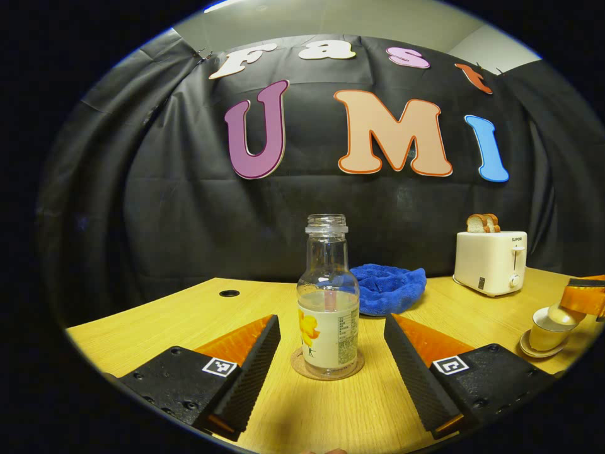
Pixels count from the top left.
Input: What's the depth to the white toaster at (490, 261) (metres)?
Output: Maybe 0.278 m.
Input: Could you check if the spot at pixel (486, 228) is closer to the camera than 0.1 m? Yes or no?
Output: No.
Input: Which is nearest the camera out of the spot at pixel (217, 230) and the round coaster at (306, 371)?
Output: It's the round coaster at (306, 371).
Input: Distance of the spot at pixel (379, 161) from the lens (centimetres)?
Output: It's roughly 47.8 cm from the lens.
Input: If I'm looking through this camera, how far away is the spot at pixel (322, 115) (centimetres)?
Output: About 50.5 cm.
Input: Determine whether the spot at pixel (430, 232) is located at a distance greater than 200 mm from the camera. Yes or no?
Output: Yes.
